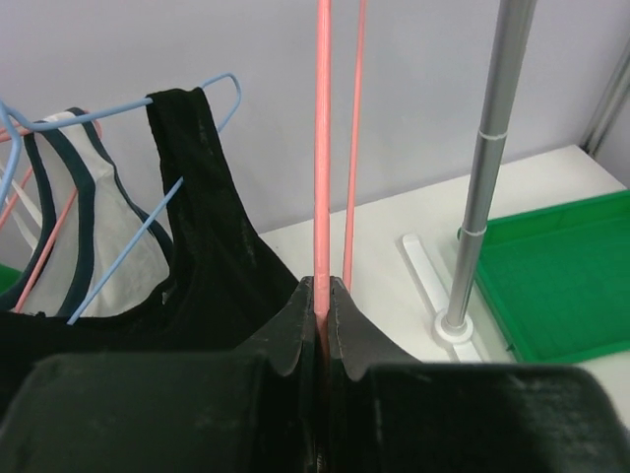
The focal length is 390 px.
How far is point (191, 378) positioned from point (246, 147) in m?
0.623

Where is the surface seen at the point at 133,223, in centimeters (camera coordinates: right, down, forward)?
(-19.8, -1.5, 40.6)

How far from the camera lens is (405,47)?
56.8 centimetres

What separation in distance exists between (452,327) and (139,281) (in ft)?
1.359

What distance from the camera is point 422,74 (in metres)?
0.608

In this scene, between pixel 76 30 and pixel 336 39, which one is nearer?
pixel 76 30

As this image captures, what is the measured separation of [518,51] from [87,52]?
48.2cm

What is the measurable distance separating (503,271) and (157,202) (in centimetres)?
59.5

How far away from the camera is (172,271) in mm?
324

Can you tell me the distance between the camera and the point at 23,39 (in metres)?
0.442

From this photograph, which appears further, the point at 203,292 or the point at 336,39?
the point at 336,39

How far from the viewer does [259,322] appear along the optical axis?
39.9 centimetres

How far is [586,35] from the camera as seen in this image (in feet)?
2.081

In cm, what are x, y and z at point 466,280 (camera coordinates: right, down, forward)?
(17.1, 5.0, 44.8)

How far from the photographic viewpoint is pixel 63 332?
232mm

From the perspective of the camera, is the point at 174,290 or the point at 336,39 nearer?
the point at 174,290

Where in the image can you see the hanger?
(320, 148)

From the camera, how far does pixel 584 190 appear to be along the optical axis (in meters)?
0.727
